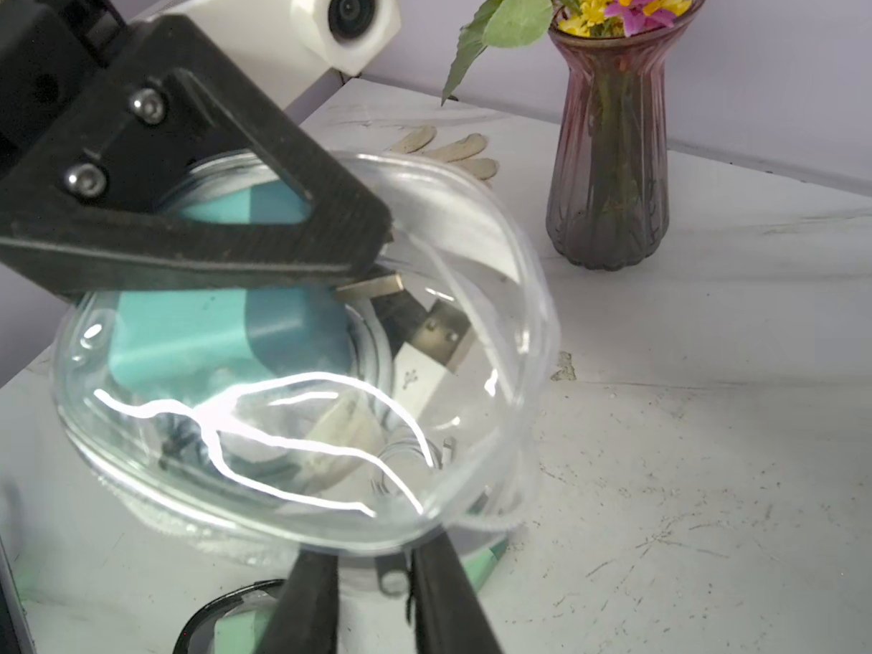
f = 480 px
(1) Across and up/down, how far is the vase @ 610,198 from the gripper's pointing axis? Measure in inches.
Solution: right by 7.8 in, down by 1.5 in
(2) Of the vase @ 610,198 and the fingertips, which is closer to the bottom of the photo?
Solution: the fingertips
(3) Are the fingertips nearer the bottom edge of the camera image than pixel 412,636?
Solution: no
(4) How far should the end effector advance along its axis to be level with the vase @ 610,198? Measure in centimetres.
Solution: roughly 32.6 cm
